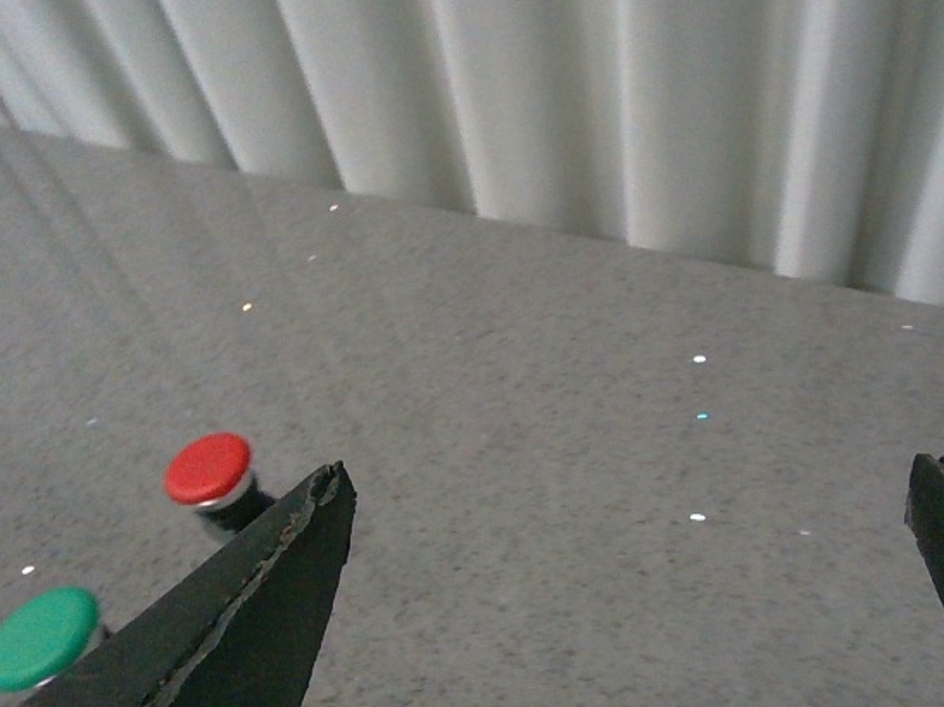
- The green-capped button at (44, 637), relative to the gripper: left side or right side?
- left
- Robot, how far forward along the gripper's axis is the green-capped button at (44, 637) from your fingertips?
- 3.4 inches
